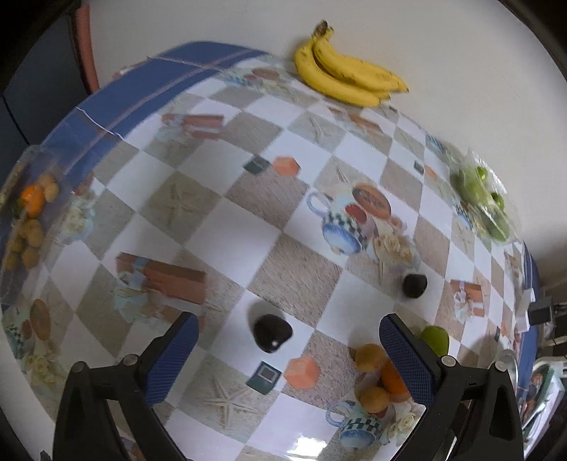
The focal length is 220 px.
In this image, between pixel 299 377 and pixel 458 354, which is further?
pixel 458 354

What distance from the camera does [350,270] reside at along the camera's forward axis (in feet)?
0.649

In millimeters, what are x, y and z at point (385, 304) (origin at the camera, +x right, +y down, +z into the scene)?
(95, 54, 193)

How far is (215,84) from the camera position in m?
0.259

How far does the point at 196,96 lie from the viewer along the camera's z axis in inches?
9.57

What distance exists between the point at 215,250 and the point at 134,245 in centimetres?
8.0

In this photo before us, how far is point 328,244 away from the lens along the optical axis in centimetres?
20.2

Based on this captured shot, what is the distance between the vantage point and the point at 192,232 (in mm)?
180

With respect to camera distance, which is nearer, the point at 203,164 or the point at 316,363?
the point at 316,363

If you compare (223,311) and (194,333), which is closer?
(194,333)

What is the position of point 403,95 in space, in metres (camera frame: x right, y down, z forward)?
(0.234, -0.310, 0.309)

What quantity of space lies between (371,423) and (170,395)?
184mm

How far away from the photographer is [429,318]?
197mm

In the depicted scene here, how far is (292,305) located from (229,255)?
0.068 m

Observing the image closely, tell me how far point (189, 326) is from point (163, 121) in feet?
0.881

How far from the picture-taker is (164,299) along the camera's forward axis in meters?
0.156

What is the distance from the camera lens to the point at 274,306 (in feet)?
0.570

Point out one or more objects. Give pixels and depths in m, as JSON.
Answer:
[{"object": "green mango", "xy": [436, 339], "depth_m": 0.158}, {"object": "dark fruit", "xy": [272, 332], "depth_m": 0.146}]
